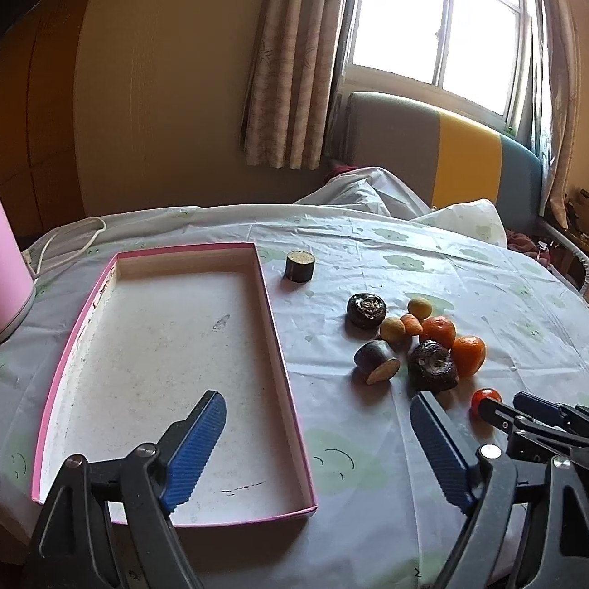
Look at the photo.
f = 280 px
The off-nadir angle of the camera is 53 degrees.
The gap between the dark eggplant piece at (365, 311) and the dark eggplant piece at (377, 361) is 4.4 centimeters.
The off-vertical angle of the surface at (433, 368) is 77 degrees.
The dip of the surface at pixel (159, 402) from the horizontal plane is 1 degree.
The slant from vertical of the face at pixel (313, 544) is 90 degrees.
